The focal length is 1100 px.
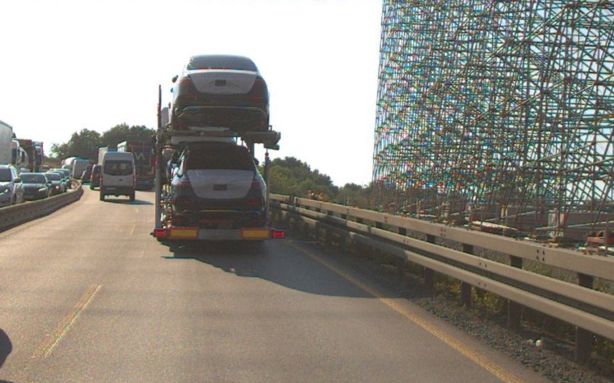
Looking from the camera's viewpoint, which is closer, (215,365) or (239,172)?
(215,365)

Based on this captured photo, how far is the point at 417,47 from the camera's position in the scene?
62.8 m

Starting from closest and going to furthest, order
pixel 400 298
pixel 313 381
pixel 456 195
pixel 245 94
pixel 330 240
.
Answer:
pixel 313 381
pixel 400 298
pixel 245 94
pixel 330 240
pixel 456 195

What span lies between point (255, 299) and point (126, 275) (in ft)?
11.1

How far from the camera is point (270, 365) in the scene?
29.3 ft

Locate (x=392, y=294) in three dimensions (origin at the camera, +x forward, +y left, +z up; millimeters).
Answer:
(14278, -1098, -1266)

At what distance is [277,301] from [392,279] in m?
3.55

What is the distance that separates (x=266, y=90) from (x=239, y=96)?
1.66 feet

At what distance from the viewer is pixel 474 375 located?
8.55 metres

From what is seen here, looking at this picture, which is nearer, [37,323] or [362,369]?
[362,369]

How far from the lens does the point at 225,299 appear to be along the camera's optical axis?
13.5 meters

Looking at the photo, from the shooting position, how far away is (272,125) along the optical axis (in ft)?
70.1

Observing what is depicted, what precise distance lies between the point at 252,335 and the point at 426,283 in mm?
5522

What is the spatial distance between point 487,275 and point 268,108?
9519mm

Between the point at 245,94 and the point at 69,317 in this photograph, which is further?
the point at 245,94

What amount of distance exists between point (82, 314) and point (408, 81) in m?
57.3

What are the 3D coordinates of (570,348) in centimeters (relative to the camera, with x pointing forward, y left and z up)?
(1012, -237, -135)

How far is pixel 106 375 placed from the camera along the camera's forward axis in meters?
8.21

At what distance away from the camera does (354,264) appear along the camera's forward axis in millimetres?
19188

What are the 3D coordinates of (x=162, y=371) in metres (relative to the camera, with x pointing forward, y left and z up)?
(8.52, 1.12, -1.34)

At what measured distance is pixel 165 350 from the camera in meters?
9.52

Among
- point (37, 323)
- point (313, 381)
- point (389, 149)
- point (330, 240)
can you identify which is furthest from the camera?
point (389, 149)

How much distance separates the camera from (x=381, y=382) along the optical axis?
834 cm
